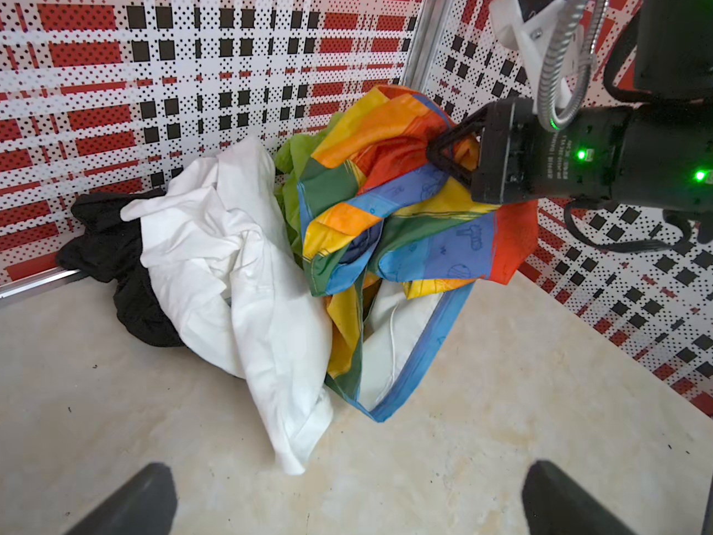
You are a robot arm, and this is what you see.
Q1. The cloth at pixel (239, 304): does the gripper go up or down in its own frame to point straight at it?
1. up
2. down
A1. 2. down

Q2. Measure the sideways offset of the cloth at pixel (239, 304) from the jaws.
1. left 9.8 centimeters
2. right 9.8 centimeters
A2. 1. left 9.8 centimeters

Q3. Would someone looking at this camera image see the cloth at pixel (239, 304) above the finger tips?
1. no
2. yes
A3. 2. yes

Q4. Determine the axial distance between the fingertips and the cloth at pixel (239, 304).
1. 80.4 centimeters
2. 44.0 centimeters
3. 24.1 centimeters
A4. 3. 24.1 centimeters

